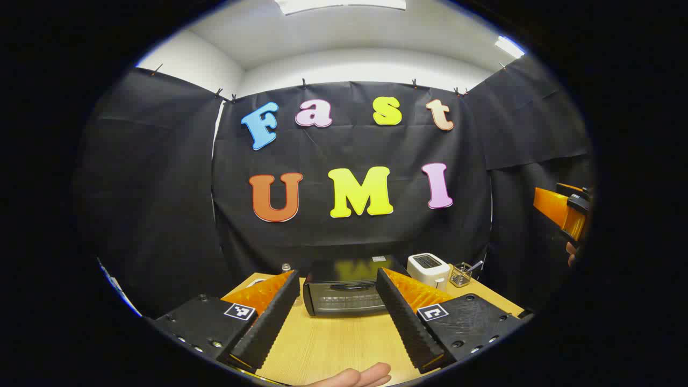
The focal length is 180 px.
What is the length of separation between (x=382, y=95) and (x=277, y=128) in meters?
0.704

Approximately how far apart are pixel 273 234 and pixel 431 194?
88.9cm

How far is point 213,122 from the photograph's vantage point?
74.7cm

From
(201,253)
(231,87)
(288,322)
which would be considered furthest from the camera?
(231,87)

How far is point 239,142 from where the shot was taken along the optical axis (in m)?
0.861

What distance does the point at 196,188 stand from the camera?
68.0cm

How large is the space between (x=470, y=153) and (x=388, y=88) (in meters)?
0.718

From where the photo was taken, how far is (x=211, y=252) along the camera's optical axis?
71.7 centimetres

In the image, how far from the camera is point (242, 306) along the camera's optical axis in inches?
2.53

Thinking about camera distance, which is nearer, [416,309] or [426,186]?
[416,309]

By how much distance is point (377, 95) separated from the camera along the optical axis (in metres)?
0.896

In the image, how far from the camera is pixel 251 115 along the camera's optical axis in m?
0.864

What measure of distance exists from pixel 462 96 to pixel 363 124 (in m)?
0.917

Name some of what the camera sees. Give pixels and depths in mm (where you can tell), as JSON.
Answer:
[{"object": "wooden table", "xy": [333, 344]}, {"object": "black electric oven", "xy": [344, 294], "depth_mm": 430}, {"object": "little bottle", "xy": [286, 267]}, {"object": "white toaster", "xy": [428, 269], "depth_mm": 491}, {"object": "small glass", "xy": [461, 275]}]

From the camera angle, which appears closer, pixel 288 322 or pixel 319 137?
pixel 288 322

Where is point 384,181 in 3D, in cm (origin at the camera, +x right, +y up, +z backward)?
(22.3, 9.8, -88.5)

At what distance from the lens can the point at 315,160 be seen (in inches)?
35.41

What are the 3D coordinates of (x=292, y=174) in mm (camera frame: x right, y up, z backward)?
(-264, 139, -890)
